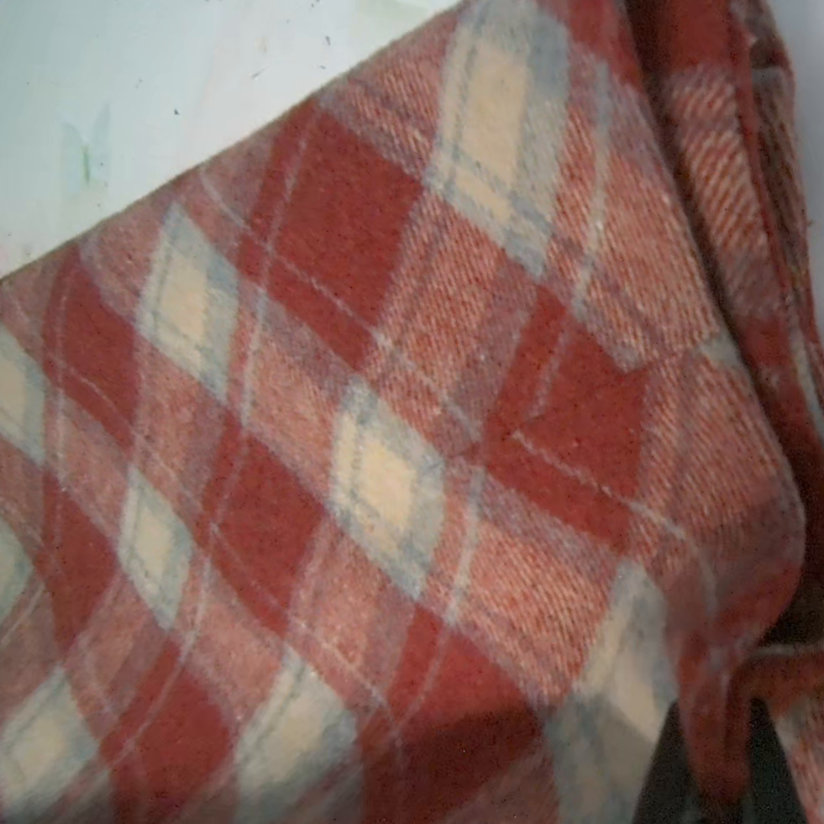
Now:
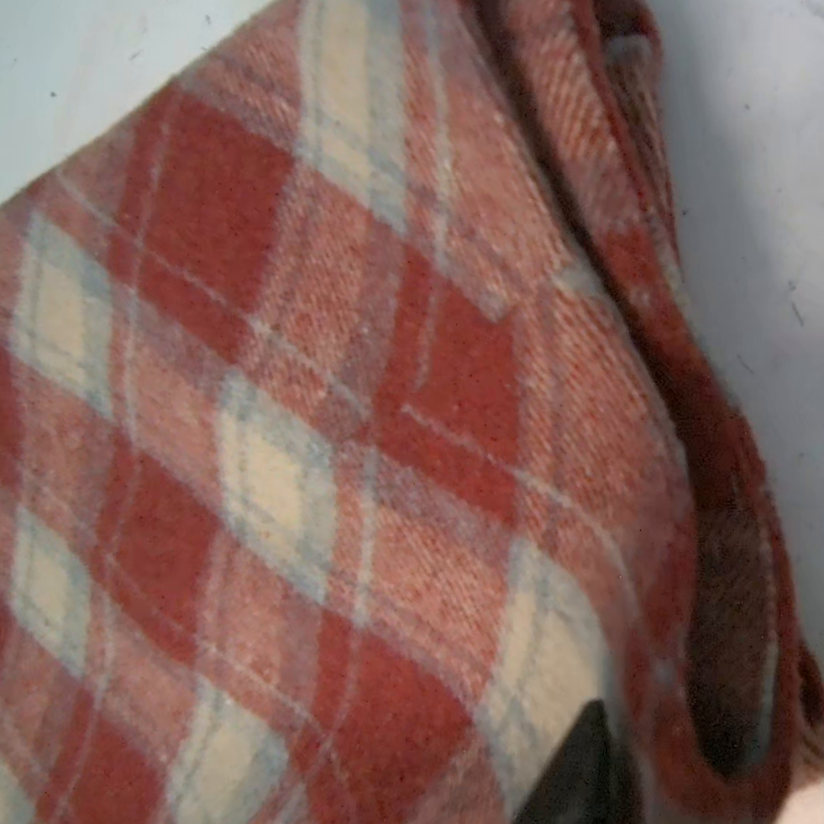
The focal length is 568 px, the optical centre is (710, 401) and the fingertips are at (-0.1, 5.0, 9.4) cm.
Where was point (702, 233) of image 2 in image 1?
out of view
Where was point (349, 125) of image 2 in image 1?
[491, 168]
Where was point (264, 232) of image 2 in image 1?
[388, 252]
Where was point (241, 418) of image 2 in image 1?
[361, 422]
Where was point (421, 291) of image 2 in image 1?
[550, 331]
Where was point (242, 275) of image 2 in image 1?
[366, 290]
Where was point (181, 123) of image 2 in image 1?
[318, 140]
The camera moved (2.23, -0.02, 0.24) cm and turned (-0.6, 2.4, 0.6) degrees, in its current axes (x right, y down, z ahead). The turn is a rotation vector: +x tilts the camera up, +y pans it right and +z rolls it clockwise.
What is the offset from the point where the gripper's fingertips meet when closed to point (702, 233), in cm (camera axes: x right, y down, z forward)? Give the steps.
Same point in image 1: out of view, so can't triangulate
Depth by eye ≈ 12.5 cm
Right of the camera ≈ -0.2 cm
Down from the camera ≈ -3.5 cm
Offset = (right, down, depth) − fingertips = (-0.2, -3.5, 12.5) − (-0.1, 5.0, 9.4) = (-0.1, -8.5, 3.1) cm
Would the fingertips close on that exact spot? no
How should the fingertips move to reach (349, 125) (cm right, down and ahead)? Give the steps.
Same point in image 1: (491, 168)
Lens distortion: small
Without the rotation = (491, 168) rotated by (0.6, -2.4, -0.6) degrees = (460, 159)
Parallax in x = 460 − 349 = 111 px
Pixels from centre = 460 − 710 = -250 px
Depth = (focal length × move right − pixels from centre × move ahead) ÷ parallax = (568 × 2.23 − (-250) × 0.24) ÷ 111 = (1266.64 − (-60)) ÷ 111 = 1326.64 ÷ 111 = 12.0 cm
Right of the camera ≈ -7.7 cm
Down from the camera ≈ -5.5 cm
Offset = (right, down, depth) − fingertips = (-7.7, -5.5, 12.0) − (-0.1, 5.0, 9.4) = (-7.6, -10.5, 2.6) cm
Would the fingertips close on that exact spot? no
